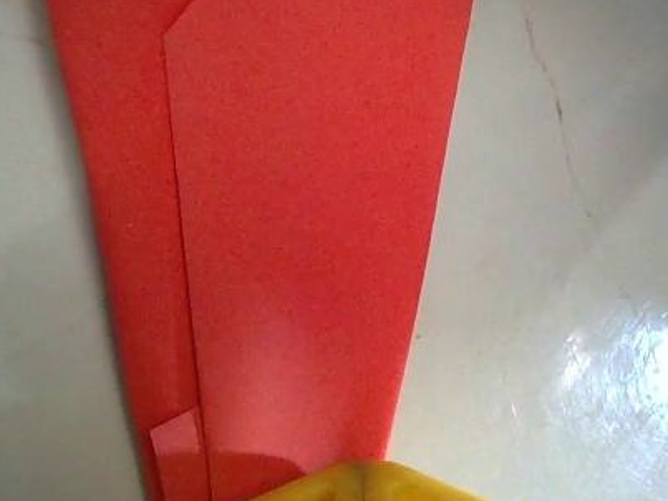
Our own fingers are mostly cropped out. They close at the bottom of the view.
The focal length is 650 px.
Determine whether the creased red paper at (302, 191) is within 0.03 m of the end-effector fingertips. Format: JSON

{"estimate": false}

